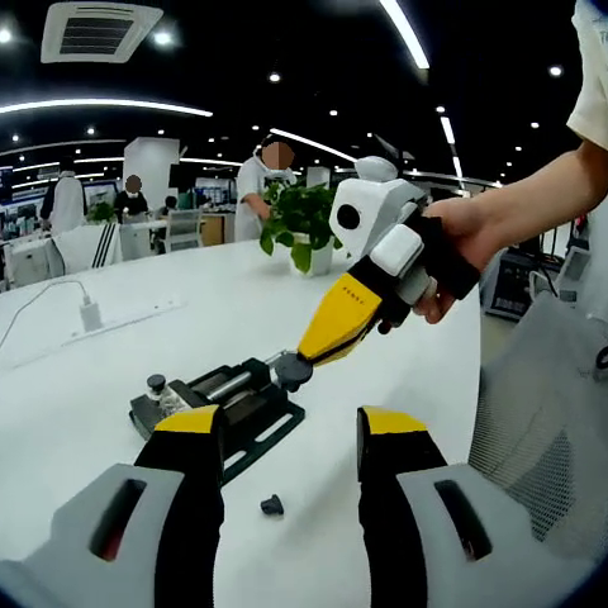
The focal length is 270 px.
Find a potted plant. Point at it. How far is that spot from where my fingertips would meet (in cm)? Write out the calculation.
Where the fingertips would meet: pixel (292, 421), depth ≈ 11.6 cm
Potted plant: pixel (297, 224), depth ≈ 75.7 cm
Forward = object depth - fingertip depth = 75.7 - 11.6 = 64.1 cm
Right of the fingertips ≈ 3.0 cm
Down from the fingertips ≈ -26.2 cm
Total distance = sqrt(forward^2 + right^2 + down^2) = sqrt(64.1^2 + 3.0^2 + (-26.2)^2) = 69.3 cm
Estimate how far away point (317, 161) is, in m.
5.666
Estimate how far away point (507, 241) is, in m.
0.170
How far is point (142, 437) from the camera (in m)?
0.219
